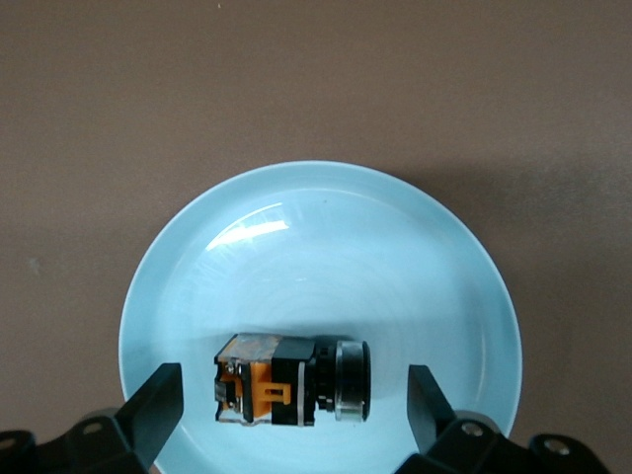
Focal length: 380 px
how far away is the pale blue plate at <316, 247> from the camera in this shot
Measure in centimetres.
18.2cm
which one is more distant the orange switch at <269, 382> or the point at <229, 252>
the point at <229, 252>
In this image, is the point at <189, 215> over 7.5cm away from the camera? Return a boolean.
true
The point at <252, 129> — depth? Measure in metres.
0.187m
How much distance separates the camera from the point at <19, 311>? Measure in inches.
8.1in
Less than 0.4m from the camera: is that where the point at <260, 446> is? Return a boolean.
true
